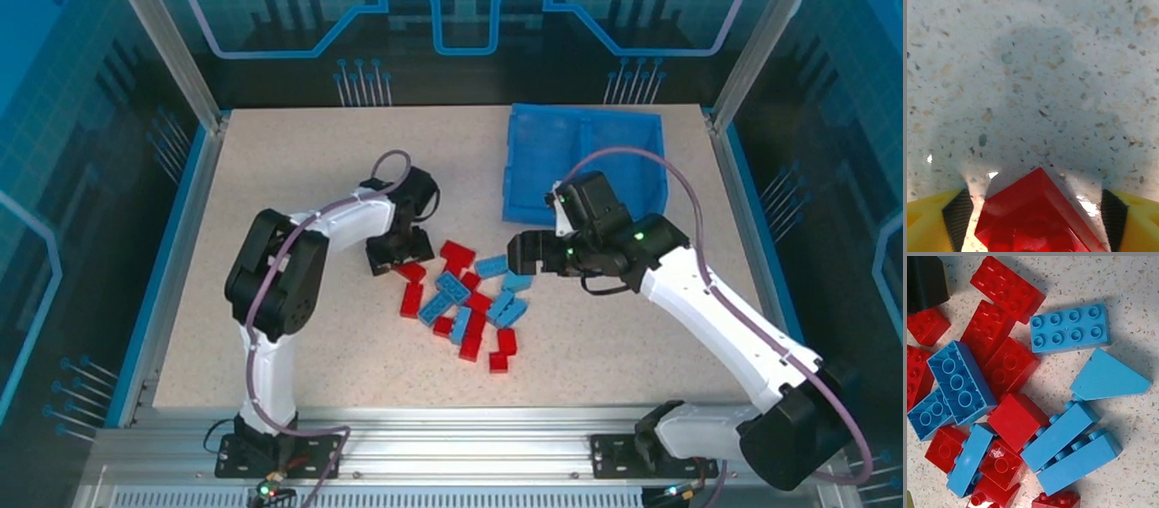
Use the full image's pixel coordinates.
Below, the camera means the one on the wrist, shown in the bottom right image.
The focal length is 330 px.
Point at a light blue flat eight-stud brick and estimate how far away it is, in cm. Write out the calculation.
Pixel: (1070, 327)
Endpoints: (1031, 334), (1107, 323)
Apparent size = sqrt((1107 - 1031)**2 + (334 - 323)**2) = 77 px
Actual size ~ 6.4 cm
Depth = focal length * actual size / apparent size = 330 * 6.4 / 77 = 27.4 cm
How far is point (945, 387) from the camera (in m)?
0.27
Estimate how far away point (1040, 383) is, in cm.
29.3
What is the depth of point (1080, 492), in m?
0.28
